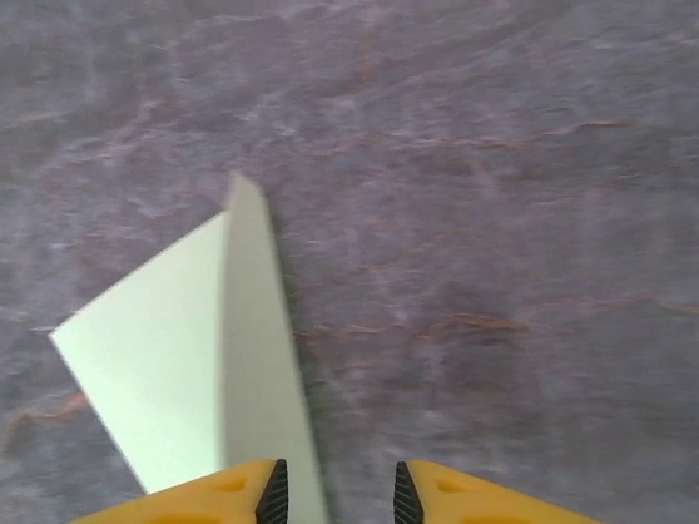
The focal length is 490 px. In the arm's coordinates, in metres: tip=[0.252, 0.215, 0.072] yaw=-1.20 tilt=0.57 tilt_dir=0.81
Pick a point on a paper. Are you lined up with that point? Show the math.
Paper: at (186, 364)
Spot straight below the gripper: (393, 422)
Error right in the image ≈ -0.071 m
Error up in the image ≈ 0.016 m
Image right, in the arm's axes = (cos(yaw), sin(yaw)) = (cos(-1.20), sin(-1.20)) = (0.362, -0.932)
Image up, in the arm's axes = (-sin(yaw), cos(yaw)) = (0.932, 0.362)
Move = error right × image right + error up × image up = -0.071 × (0.362, -0.932) + 0.016 × (0.932, 0.362) = (-0.011, 0.072) m
New position = tip + move = (0.252, 0.215) + (-0.011, 0.072) = (0.241, 0.287) m
Distance to move = √((-0.011)² + 0.072²) = 0.073 m
Lined up (within 0.02 m)? 0.073 ≥ 0.02, so no
